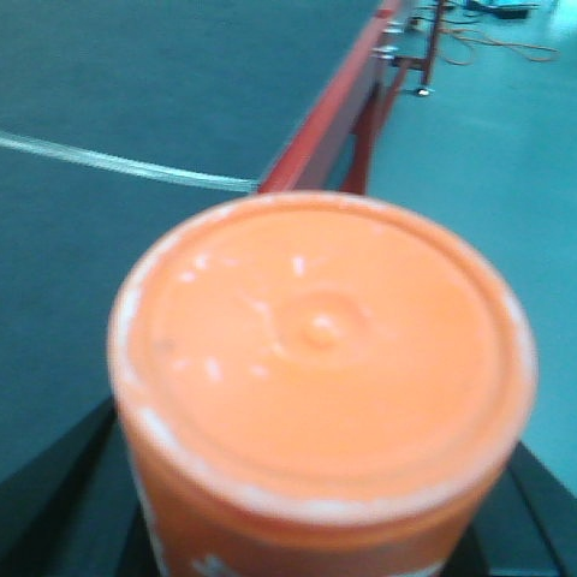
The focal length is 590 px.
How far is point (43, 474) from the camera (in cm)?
8.6
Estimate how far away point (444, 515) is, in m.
0.067
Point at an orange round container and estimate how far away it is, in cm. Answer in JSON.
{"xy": [322, 360], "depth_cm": 7.8}
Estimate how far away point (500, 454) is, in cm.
6.9
